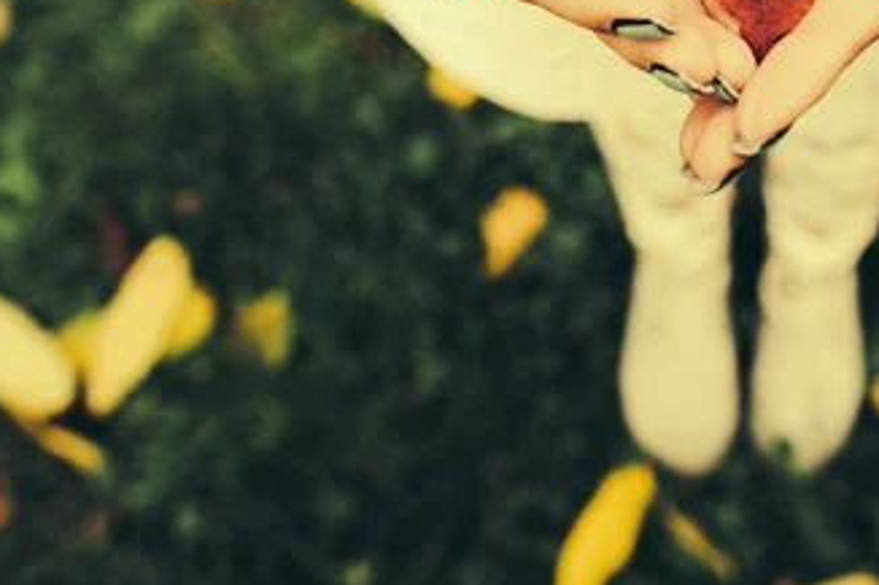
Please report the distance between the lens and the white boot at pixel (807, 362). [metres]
About 1.6 metres.

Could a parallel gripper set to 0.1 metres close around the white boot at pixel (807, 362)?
yes

